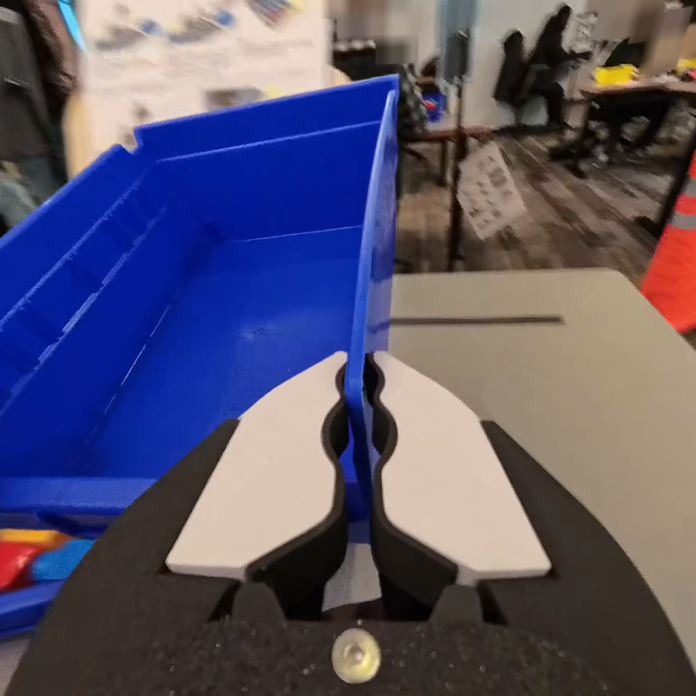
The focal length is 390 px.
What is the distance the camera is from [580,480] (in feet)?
1.105

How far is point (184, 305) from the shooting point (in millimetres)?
322

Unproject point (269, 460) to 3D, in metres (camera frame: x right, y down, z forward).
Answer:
(-0.016, 0.025, 0.082)

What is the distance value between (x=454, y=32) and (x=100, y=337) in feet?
6.230

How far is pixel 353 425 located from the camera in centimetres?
11.6

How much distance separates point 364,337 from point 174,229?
11.05 inches

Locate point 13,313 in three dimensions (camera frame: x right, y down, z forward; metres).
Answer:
(-0.178, -0.016, 0.218)

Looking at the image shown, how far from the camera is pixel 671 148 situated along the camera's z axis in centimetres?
429.1

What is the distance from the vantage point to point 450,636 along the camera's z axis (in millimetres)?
47

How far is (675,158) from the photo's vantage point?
4004 millimetres

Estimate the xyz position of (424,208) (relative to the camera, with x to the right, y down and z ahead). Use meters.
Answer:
(0.668, -1.169, 3.489)

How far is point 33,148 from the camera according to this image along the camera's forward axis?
3.743 ft

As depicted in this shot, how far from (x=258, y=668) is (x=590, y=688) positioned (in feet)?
0.131

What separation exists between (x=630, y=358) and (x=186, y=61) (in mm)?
615

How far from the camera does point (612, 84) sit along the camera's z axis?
3.429 m

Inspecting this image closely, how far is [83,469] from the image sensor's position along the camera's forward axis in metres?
0.229
